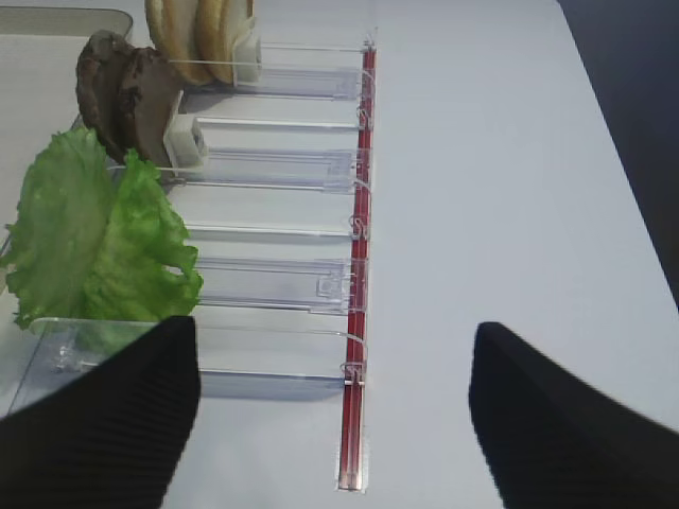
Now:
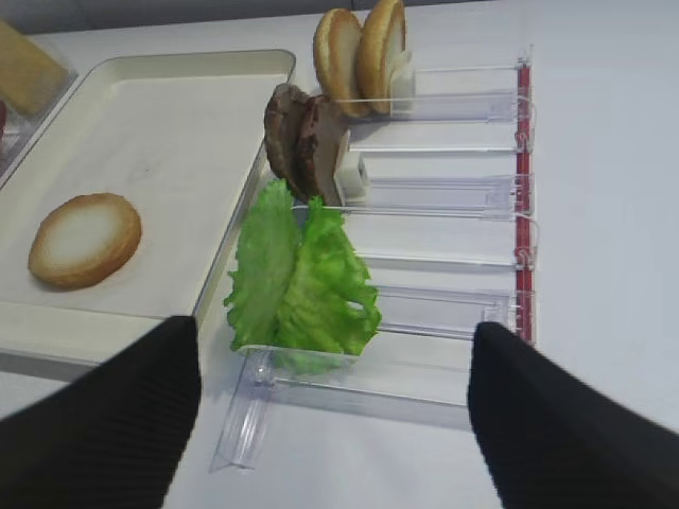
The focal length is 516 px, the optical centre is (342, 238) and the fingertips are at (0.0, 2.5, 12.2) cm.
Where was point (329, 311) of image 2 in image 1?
[143, 278]
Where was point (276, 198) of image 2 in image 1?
[81, 148]
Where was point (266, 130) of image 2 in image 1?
[78, 78]
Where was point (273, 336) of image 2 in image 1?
[79, 314]
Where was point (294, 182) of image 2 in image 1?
[112, 140]
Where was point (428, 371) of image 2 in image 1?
[259, 344]
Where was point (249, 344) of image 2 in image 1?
[43, 317]
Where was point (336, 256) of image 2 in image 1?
[151, 213]
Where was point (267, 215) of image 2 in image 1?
[66, 164]
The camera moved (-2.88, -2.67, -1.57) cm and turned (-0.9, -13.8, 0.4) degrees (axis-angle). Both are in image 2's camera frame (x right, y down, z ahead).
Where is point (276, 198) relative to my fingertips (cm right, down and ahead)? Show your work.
Same point in image 1: (81, 148)
Lens distortion: small
Corrected for the turn = (81, 148) rotated by (0.9, 13.8, -0.4) degrees = (222, 149)
Parallax in x = 222 - 276 = -54 px
Pixels from centre = 222 - 342 = -120 px
Depth = (focal length · move right - pixels from centre · move ahead) / parallax = (516 · (-2.88) - (-120) · (-1.57)) / (-54) = (-1486.08 - 188.4) / (-54) = -1674.48 / (-54) = 31.0 cm
Right of the camera = (x - centre x) · depth / focal length = (276 - 342) · 31.0 / 516 = -4.0 cm
Down from the camera = (y - centre y) · depth / focal length = (198 - 238) · 31.0 / 516 = -2.4 cm
From the fingertips = (right, down, depth) - fingertips = (-4.0, -2.4, 31.0) - (0.0, 2.5, 12.2) = (-4.0, -4.9, 18.8) cm
Between the fingers? no
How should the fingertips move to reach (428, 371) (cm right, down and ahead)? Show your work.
Same point in image 1: (259, 344)
Lens distortion: small
Corrected for the turn = (259, 344) rotated by (0.9, 13.8, -0.4) degrees = (385, 335)
Parallax in x = 385 - 428 = -43 px
Pixels from centre = 385 - 342 = 43 px
Depth = (focal length · move right - pixels from centre · move ahead) / parallax = (516 · (-2.88) - 43 · (-1.57)) / (-43) = (-1486.08 - (-67.51)) / (-43) = -1418.57 / (-43) = 33.0 cm
Right of the camera = (x - centre x) · depth / focal length = (428 - 342) · 33.0 / 516 = 5.5 cm
Down from the camera = (y - centre y) · depth / focal length = (371 - 238) · 33.0 / 516 = 8.5 cm
From the fingertips = (right, down, depth) - fingertips = (5.5, 8.5, 33.0) - (0.0, 2.5, 12.2) = (5.5, 6.0, 20.8) cm
Between the fingers? no
